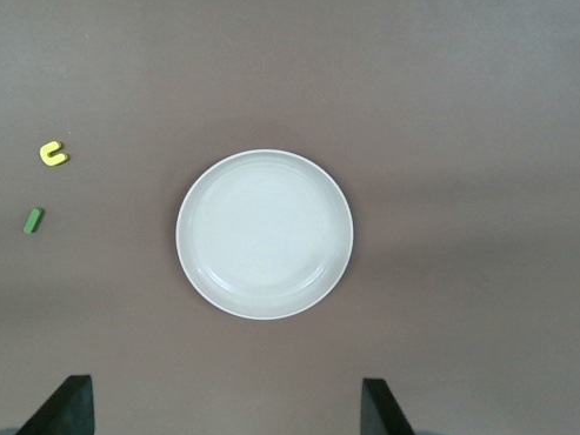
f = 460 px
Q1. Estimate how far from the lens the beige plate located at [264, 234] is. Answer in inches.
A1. 20.8 inches.

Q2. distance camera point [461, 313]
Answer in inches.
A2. 22.6 inches.

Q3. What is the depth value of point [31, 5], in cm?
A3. 45.1 centimetres.

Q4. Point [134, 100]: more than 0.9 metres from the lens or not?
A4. No.

